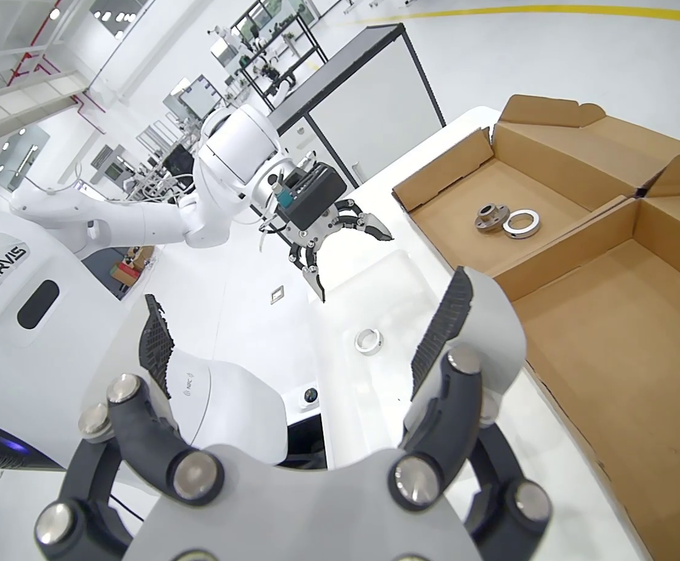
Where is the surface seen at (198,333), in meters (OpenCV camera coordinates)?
(-1.372, 0.507, 2.659)

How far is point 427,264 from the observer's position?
55.0 cm

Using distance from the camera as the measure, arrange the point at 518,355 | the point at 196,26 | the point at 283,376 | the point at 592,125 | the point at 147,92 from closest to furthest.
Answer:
the point at 518,355 → the point at 592,125 → the point at 283,376 → the point at 196,26 → the point at 147,92

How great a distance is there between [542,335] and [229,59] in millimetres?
6352

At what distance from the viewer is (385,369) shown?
47.1cm

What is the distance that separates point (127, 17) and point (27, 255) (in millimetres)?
6966

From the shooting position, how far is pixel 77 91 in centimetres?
464.3

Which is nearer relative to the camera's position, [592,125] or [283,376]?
[592,125]

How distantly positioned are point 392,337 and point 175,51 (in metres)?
6.70

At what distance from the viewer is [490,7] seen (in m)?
2.98

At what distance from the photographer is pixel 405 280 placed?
0.51 metres

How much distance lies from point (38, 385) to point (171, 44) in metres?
6.73

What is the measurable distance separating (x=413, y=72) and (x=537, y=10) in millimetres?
2652

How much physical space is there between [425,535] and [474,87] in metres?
2.89

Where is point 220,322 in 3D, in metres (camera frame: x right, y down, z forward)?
(-1.099, 0.384, 2.530)

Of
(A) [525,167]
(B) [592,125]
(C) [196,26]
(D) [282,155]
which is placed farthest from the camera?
(C) [196,26]

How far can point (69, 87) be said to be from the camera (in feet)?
15.09

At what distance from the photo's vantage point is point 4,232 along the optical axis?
0.932ft

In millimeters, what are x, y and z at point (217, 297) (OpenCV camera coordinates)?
(-1268, 180, 2845)

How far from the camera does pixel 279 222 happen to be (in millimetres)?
392

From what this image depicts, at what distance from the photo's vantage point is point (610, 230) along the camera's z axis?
0.37m

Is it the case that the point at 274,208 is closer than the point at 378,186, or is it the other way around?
the point at 274,208

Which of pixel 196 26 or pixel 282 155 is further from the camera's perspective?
pixel 196 26
